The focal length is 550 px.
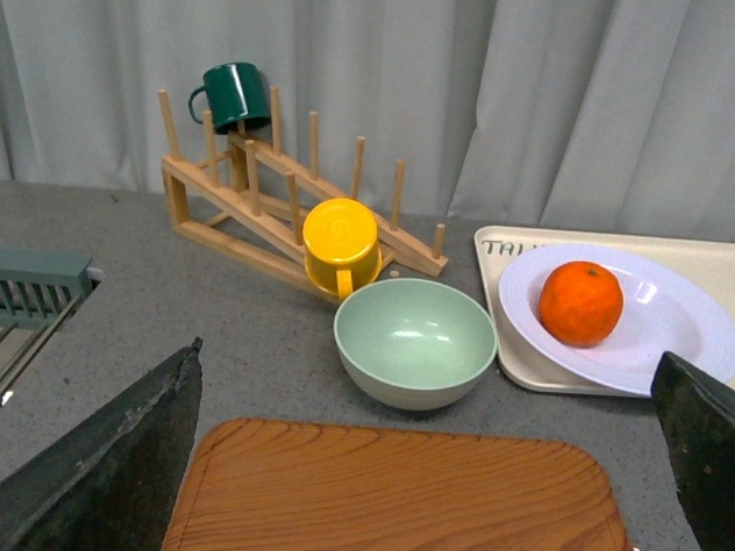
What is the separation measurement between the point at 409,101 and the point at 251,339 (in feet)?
1.112

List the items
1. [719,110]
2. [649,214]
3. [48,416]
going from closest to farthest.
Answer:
[48,416], [719,110], [649,214]

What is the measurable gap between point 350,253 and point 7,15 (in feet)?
1.668

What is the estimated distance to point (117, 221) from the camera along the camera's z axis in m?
0.692

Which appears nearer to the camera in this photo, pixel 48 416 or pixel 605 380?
pixel 48 416

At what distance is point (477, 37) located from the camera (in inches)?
24.41

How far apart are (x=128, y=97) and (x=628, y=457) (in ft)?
2.274

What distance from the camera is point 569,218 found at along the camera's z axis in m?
0.724

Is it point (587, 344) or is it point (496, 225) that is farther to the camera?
point (496, 225)

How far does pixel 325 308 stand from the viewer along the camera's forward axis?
0.568 m

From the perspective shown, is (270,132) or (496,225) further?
(496,225)

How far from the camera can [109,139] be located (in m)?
0.720

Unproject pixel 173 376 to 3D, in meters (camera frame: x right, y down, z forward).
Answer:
(-0.031, 0.016, 0.087)

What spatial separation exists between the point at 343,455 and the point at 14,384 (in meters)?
0.332

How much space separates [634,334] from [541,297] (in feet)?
0.372

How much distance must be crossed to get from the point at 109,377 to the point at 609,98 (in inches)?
23.75

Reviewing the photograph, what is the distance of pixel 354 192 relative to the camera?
2.107 ft

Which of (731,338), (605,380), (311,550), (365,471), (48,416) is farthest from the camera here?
(731,338)

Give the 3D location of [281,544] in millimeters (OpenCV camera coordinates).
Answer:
(-55, 172, 347)

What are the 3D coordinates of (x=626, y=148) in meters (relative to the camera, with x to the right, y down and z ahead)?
(0.318, -0.155, 0.658)

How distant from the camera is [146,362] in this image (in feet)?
1.603

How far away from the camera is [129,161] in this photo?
0.747 meters

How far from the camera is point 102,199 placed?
0.738 meters
